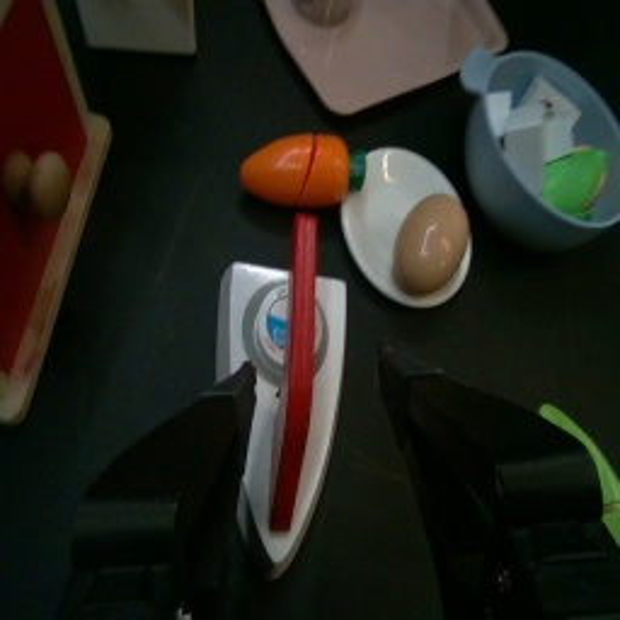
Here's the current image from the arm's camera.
1. Say the depth of point x=381, y=190. [inches]
11.2
2. Find the real distance, not the image one, between point x=204, y=383 and point x=379, y=180. [inches]
6.7
3. Estimate how far point x=381, y=32 lies from point x=381, y=190 in the physical scene. [inches]
5.3
